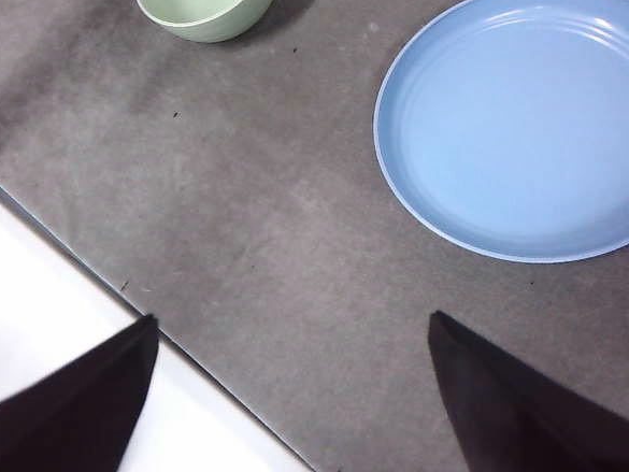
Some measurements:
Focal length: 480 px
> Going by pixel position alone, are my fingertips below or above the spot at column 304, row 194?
below
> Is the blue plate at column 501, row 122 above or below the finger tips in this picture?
above
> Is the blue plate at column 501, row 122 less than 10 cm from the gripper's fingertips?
nope
